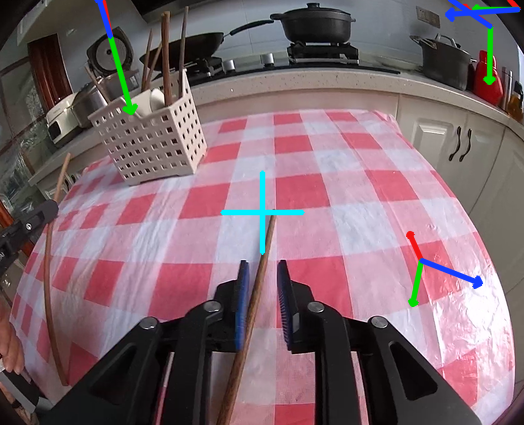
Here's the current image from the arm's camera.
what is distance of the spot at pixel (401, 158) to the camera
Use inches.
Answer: About 9.7 inches
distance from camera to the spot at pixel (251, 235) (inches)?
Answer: About 7.6 inches
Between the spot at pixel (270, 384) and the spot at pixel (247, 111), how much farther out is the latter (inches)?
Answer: About 12.7 inches
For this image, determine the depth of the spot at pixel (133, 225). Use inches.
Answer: About 9.2 inches
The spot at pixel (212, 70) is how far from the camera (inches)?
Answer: About 20.9 inches
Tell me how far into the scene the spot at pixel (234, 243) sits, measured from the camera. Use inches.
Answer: About 7.5 inches
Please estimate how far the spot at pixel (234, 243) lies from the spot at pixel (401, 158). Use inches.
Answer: About 10.3 inches
